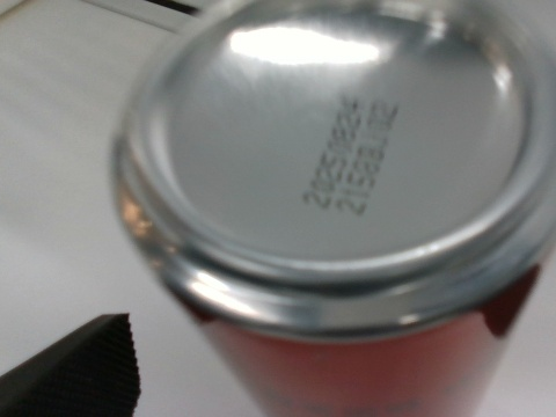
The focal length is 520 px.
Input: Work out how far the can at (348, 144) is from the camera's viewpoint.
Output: About 10.2 inches
